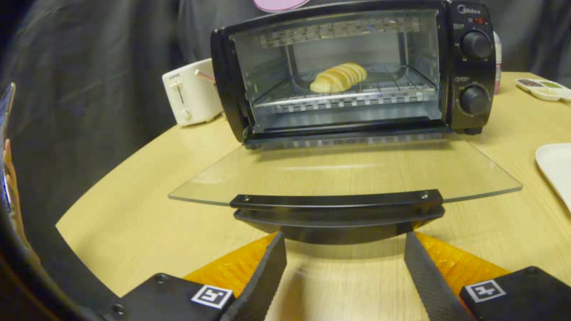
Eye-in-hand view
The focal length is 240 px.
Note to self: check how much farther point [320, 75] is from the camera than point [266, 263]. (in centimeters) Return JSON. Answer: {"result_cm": 17.9}
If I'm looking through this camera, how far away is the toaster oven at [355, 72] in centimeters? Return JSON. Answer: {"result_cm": 30.1}
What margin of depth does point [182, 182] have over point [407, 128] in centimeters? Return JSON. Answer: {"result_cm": 6.6}
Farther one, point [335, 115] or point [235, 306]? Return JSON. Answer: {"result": "point [335, 115]"}
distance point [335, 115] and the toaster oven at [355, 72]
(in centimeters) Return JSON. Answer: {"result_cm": 7.7}
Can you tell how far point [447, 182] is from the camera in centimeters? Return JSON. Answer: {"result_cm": 19.6}
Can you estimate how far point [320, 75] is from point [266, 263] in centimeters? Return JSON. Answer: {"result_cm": 26.6}
